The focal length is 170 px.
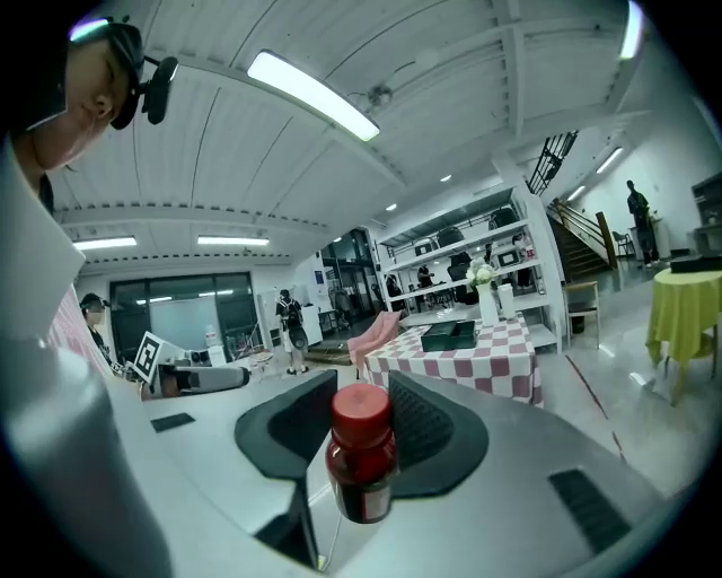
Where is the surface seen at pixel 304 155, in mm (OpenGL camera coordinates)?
(-716, 1599, -1669)

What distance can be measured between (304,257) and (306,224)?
5.132 feet

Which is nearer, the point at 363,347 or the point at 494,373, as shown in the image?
the point at 494,373

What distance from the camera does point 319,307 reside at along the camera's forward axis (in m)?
5.384

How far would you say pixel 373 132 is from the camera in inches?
49.38

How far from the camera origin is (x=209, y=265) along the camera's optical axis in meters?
3.320

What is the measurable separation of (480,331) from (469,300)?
2.082m

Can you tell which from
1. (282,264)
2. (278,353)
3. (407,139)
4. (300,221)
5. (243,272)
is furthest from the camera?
(282,264)

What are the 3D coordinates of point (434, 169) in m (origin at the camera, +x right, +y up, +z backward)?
(1.129, 1.889, -2.268)

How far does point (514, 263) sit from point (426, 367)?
69.34 inches

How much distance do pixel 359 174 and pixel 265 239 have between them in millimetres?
1978

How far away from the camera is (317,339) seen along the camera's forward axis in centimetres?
454.9

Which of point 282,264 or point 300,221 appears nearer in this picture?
point 300,221

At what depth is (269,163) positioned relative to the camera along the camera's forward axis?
160.7 centimetres

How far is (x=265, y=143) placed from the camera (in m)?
1.335

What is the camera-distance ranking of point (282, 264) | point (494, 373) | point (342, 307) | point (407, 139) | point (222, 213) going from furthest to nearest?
point (342, 307), point (282, 264), point (222, 213), point (407, 139), point (494, 373)

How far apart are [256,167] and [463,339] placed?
258.1 centimetres

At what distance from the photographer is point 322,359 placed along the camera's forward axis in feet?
11.354

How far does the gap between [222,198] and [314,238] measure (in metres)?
2.295

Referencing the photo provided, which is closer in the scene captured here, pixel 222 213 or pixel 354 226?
pixel 222 213

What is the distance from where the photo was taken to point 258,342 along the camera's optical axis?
3.937 m

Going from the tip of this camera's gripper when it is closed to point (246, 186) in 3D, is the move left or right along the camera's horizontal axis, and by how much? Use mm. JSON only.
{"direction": "left", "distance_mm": 1577}

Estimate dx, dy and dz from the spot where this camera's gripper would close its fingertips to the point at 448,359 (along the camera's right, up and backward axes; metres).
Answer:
(0.348, -0.233, -0.509)

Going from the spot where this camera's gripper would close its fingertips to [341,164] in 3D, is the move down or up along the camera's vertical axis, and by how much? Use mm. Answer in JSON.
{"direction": "up", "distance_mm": 1740}

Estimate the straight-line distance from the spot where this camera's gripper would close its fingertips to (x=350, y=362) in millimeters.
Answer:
3231

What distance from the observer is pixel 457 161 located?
2.050 meters

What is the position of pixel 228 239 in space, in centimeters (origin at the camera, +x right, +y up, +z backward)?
(-220.2, 79.4, -228.5)
